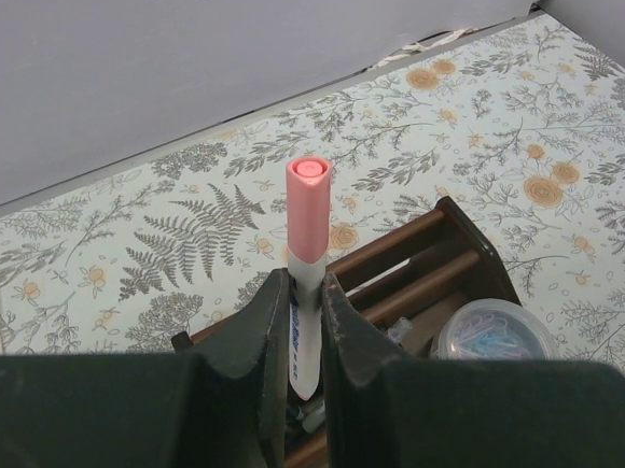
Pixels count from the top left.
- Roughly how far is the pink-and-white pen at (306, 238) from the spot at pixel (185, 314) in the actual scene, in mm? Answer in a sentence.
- As the crow flies, the pink-and-white pen at (306, 238) to the spot at pixel (185, 314) is 275 millimetres.
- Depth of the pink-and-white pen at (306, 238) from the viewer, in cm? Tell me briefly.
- The depth of the pink-and-white pen at (306, 238) is 13 centimetres.
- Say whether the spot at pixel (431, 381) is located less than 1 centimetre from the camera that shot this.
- no
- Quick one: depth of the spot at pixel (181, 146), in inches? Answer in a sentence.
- The z-distance from the camera to the spot at pixel (181, 146) is 19 inches.
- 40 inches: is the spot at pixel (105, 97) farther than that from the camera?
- no
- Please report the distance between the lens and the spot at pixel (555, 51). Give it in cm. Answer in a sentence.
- In this image, the depth of the spot at pixel (555, 51) is roughly 57 centimetres.
